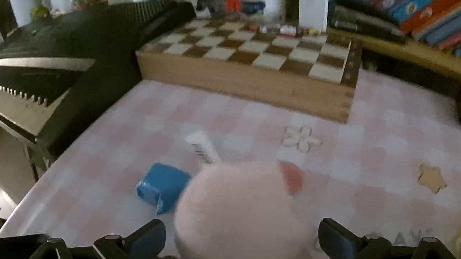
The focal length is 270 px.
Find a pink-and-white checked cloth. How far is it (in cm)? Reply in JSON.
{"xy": [366, 140], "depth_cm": 25.1}
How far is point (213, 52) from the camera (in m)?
0.299
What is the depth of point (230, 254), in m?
0.094
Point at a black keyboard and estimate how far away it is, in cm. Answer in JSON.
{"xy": [46, 55], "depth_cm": 41.1}
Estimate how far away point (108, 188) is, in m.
0.226
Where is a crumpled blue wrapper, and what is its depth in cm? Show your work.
Location: (164, 185)
Edges: (150, 205), (172, 166)
Span in pixels = √((172 - 150)² + (205 - 166)²) = 45 px
Physical span ≈ 3.6 cm
Depth = focal length · physical span / span in pixels = 270 · 3.6 / 45 = 21.6 cm
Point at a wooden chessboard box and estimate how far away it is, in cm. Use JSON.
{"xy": [253, 62], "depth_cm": 27.5}
